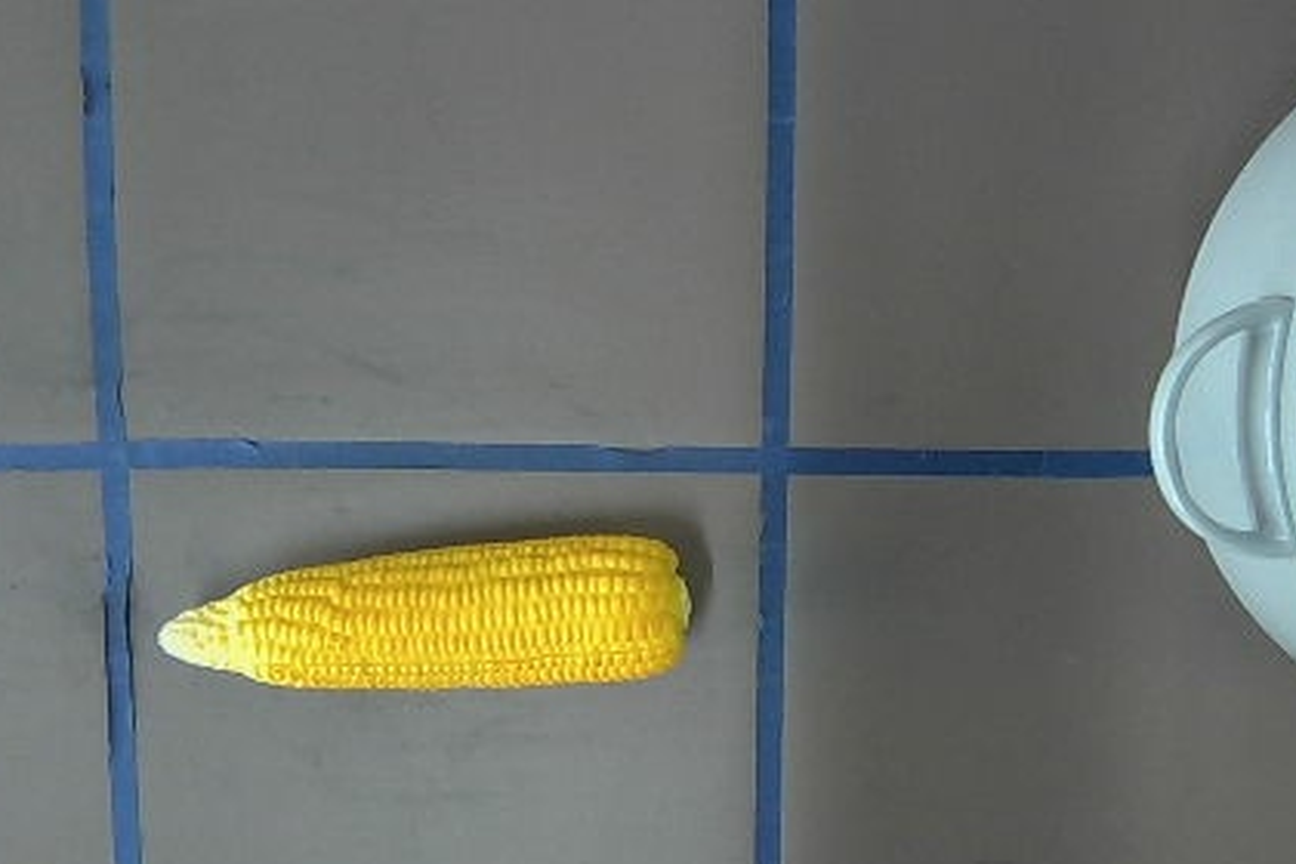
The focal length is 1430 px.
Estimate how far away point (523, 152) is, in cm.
50.6
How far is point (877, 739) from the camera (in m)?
0.532
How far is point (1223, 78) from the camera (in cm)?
50.3
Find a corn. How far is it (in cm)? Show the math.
Pixel: (433, 615)
Opposite edges: (158, 633), (691, 603)
Span in the image = √((691 - 158)² + (633 - 603)²) = 534 px
Actual span ≈ 18.7 cm
Distance = focal length · actual span / span in the image = 1430 · 18.7 / 534 = 50.1 cm
